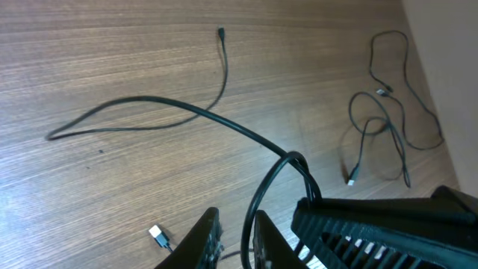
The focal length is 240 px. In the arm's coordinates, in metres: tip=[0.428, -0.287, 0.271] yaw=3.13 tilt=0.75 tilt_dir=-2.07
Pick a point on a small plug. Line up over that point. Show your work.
Small plug: at (161, 239)
Where the gripper would land: (160, 190)
Offset right in the image ≈ 0.005 m
Offset up in the image ≈ -0.067 m
Image right, in the arm's axes = (cos(yaw), sin(yaw)) = (cos(3.13), sin(3.13)) = (-1.000, 0.012)
Image up, in the arm's axes = (-sin(yaw), cos(yaw)) = (-0.012, -1.000)
Move = offset right * image right + offset up * image up = 0.005 * (-1.000, 0.012) + (-0.067) * (-0.012, -1.000) = (-0.004, 0.067) m
New position = tip + move = (0.428, -0.287) + (-0.004, 0.067) = (0.424, -0.220) m
Length of the move = sqrt((-0.004)^2 + 0.067^2) = 0.067 m
Already lined up (within 0.02 m)? 0.067 >= 0.02, so no
